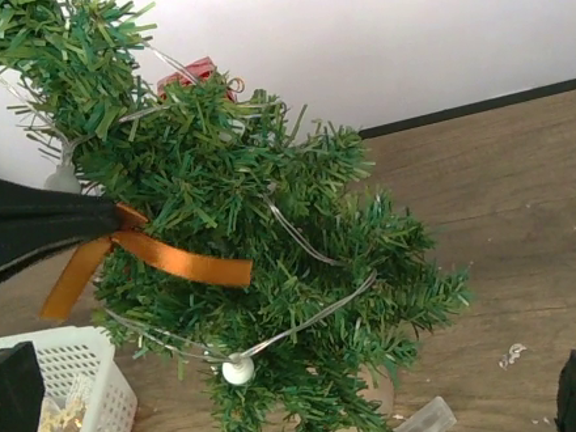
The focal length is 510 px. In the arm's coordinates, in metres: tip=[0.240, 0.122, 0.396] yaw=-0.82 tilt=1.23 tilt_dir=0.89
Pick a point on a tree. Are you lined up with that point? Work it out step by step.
Tree: at (217, 169)
Spot straight below the gripper: below the picture
Offset right in the picture ≈ -0.070 m
Offset up in the picture ≈ 0.135 m
Picture right, in the arm's axes = (cos(yaw), sin(yaw)) = (cos(-0.82), sin(-0.82)) = (0.682, -0.731)
Picture up, in the arm's axes = (-sin(yaw), cos(yaw)) = (0.731, 0.682)
Move = offset right × picture right + offset up × picture up = -0.070 × (0.682, -0.731) + 0.135 × (0.731, 0.682) = (0.051, 0.143) m
New position = tip + move = (0.240, 0.122) + (0.051, 0.143) = (0.291, 0.265) m
Length of the move = √(0.051² + 0.143²) = 0.152 m
Lined up (within 0.02 m)? 0.152 ≥ 0.02, so no
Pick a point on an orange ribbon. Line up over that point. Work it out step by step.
Orange ribbon: at (210, 270)
Spot straight below the gripper: below the picture
Offset right in the picture ≈ -0.077 m
Offset up in the picture ≈ 0.091 m
Picture right, in the arm's axes = (cos(yaw), sin(yaw)) = (cos(-0.82), sin(-0.82)) = (0.682, -0.731)
Picture up, in the arm's axes = (-sin(yaw), cos(yaw)) = (0.731, 0.682)
Move = offset right × picture right + offset up × picture up = -0.077 × (0.682, -0.731) + 0.091 × (0.731, 0.682) = (0.014, 0.118) m
New position = tip + move = (0.240, 0.122) + (0.014, 0.118) = (0.254, 0.240) m
Length of the move = √(0.014² + 0.118²) = 0.119 m
Lined up already (within 0.02 m)? 0.119 ≥ 0.02, so no
